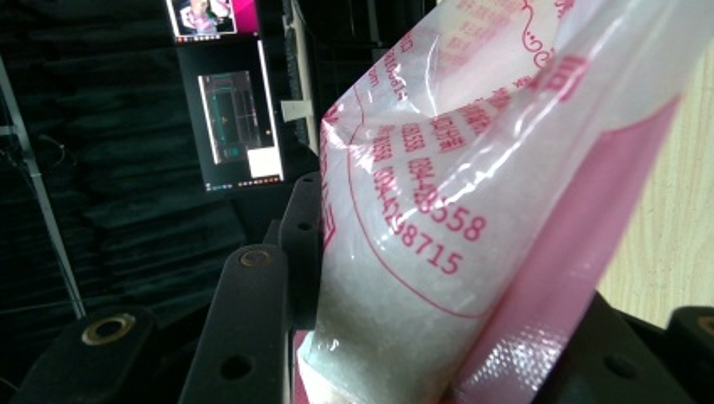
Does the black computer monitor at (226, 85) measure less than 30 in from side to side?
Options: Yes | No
Yes
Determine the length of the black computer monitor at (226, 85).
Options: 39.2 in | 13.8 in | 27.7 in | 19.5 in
27.7 in
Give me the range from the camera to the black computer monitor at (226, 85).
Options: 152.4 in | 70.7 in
70.7 in
